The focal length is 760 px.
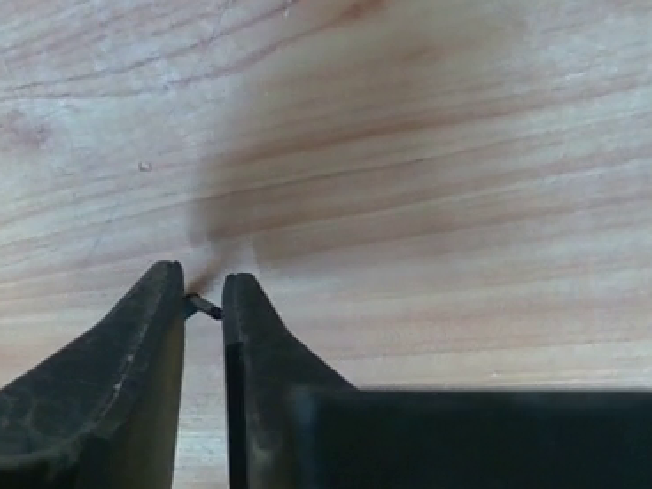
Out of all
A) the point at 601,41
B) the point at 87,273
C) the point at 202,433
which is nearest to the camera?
the point at 601,41

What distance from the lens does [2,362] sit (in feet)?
0.620

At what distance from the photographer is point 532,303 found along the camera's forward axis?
0.492 feet

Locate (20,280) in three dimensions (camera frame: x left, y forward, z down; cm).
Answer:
(7.1, 17.0, 0.9)

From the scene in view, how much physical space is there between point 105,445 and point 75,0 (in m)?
0.088

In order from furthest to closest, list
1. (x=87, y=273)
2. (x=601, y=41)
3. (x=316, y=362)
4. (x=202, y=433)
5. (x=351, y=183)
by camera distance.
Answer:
(x=202, y=433) → (x=87, y=273) → (x=351, y=183) → (x=601, y=41) → (x=316, y=362)

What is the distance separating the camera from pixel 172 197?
0.487 ft

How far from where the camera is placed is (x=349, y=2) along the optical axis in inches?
4.71

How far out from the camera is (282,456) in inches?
1.61

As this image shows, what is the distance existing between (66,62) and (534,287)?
96mm

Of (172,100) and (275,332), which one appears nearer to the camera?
(275,332)

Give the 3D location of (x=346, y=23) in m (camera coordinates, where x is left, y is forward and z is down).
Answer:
(-0.003, 0.122, -0.036)

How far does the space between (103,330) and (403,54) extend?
0.210ft

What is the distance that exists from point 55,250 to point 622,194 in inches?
4.45

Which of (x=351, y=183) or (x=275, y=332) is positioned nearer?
(x=275, y=332)

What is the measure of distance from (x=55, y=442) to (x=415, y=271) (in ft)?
0.315

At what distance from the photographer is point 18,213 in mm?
158

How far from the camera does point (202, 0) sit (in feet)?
0.404

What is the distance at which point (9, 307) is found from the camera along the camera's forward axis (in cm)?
17.6

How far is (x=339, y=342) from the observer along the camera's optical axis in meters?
0.164

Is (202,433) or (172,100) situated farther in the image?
(202,433)

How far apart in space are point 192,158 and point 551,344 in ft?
0.257

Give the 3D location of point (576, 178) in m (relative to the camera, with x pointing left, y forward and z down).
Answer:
(-0.041, 0.133, -0.011)
